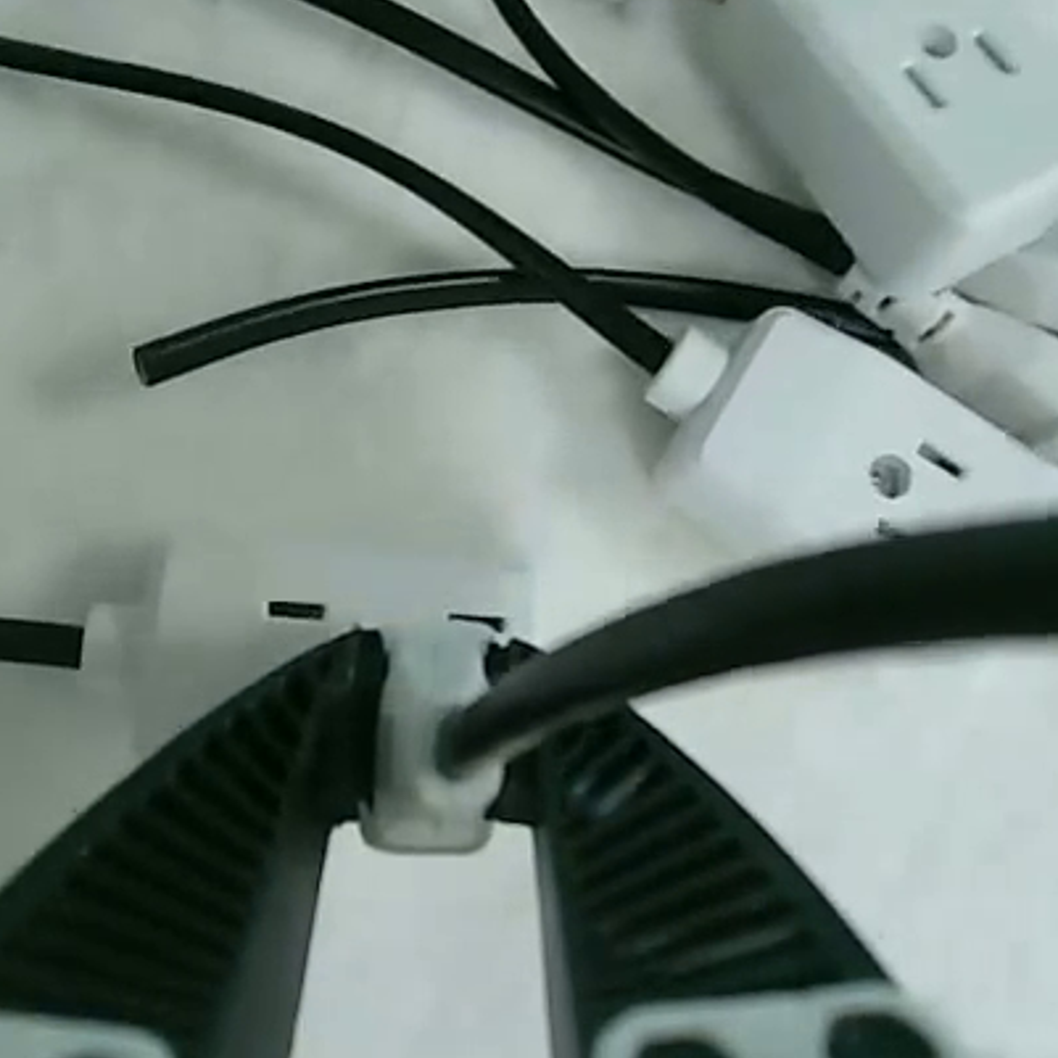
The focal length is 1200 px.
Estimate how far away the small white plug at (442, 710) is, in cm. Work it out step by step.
Actual size ≈ 2.4 cm
Endpoints: (425, 854), (453, 621)
Size in the image = √((453 − 425)² + (854 − 621)²) = 235 px
Distance from the camera = focal length × actual size ÷ size in the image = 1200 × 2.4 ÷ 235 = 12.3 cm
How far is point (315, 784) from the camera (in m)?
0.112
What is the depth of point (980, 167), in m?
0.146
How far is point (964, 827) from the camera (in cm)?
16.7
